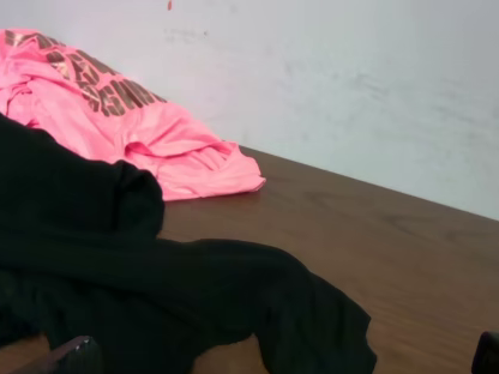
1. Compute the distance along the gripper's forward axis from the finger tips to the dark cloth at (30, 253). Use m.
0.126 m.
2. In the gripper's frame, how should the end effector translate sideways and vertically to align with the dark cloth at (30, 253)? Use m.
0.148 m to the left, then 0.049 m down.
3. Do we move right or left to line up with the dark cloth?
Left.
